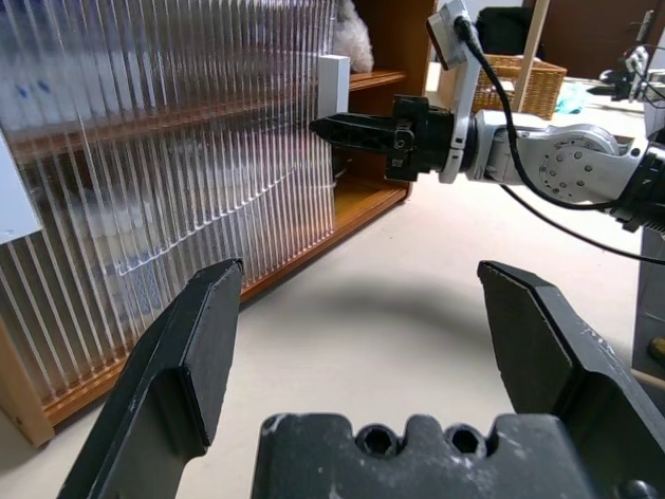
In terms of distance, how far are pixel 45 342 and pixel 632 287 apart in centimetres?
43.7

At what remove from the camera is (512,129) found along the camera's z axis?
0.30 m

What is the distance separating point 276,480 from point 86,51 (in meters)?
0.21

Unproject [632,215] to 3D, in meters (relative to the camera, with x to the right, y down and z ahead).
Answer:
(0.214, -0.025, 0.292)

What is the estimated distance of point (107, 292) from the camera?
236mm

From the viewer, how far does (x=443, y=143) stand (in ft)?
1.06

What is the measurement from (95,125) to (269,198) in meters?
0.14

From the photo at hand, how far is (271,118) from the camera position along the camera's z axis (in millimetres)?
301

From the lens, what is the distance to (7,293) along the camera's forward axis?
0.639 feet

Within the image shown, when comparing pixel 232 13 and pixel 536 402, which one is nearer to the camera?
pixel 536 402

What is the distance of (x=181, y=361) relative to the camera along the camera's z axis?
2.66 inches

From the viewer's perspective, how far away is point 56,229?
0.20 m

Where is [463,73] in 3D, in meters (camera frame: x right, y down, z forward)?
(0.095, -0.128, 0.300)

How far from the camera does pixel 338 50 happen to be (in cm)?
42.3

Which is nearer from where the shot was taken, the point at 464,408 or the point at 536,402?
the point at 536,402

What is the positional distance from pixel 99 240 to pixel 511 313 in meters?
0.21

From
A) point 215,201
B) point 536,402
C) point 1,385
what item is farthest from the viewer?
point 215,201

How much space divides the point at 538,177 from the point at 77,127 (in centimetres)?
30.1

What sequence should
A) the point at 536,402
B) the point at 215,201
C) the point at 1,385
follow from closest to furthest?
the point at 536,402 < the point at 1,385 < the point at 215,201

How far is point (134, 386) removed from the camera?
0.06 m

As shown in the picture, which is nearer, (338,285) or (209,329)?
(209,329)

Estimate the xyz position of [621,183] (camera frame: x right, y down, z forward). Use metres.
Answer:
(0.202, -0.046, 0.286)

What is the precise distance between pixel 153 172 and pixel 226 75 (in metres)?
0.08
